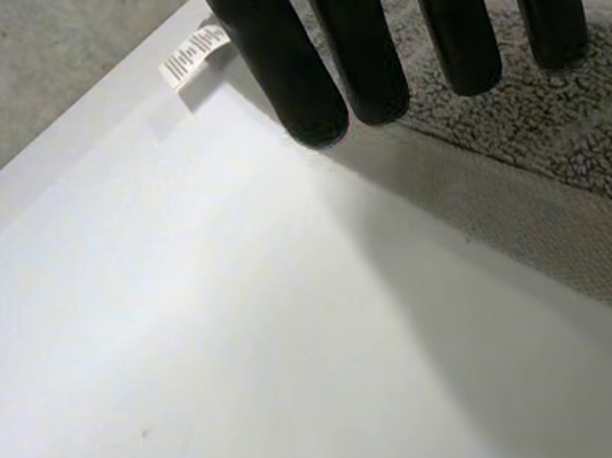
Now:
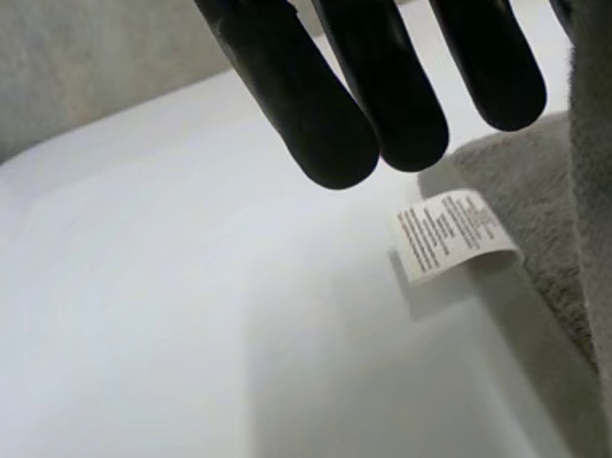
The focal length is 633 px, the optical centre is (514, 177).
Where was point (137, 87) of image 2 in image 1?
[7, 136]
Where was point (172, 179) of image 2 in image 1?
[45, 233]
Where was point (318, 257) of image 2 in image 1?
[184, 288]
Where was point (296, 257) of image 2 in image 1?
[161, 295]
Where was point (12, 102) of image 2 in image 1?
out of view
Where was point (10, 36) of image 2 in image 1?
out of view
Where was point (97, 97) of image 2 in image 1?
out of view
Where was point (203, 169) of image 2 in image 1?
[73, 211]
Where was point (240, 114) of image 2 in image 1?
[107, 130]
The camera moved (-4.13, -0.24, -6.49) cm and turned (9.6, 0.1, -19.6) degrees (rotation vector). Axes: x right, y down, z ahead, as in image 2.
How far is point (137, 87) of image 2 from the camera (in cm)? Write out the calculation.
In image 1: (7, 136)
Lens distortion: too large to triangulate
Depth by eye: about 57.9 cm
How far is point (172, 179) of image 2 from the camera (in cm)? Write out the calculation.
In image 1: (45, 233)
Lens distortion: small
Without the rotation = (45, 233) rotated by (-9.6, -0.1, 19.6) degrees = (30, 176)
Parallax in x = 30 - 172 = -142 px
Pixels from centre = 30 - 514 = -484 px
Depth = (focal length * move right - pixels from centre * move ahead) / parallax = (633 * (-4.13) - (-484) * (-6.49)) / (-142) = (-2614.29 - 3141.16) / (-142) = -5755.45 / (-142) = 40.5 cm
